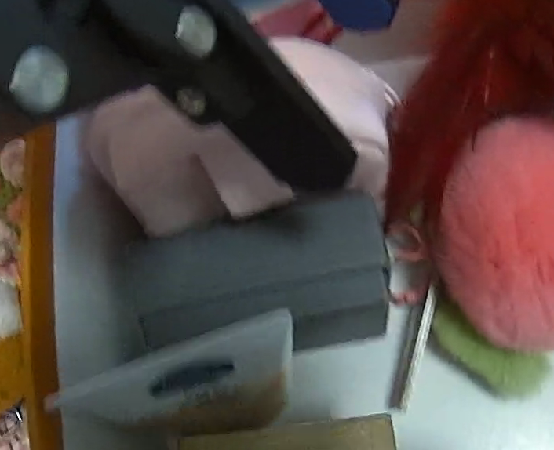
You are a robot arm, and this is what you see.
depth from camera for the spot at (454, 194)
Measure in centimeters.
About 17.8 centimeters

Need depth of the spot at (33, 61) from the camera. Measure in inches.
About 2.5 inches

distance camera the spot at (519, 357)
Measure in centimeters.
About 19.2 centimeters

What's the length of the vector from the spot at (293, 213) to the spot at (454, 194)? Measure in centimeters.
About 5.4 centimeters

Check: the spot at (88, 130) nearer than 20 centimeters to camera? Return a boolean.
True

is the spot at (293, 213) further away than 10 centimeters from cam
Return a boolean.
True

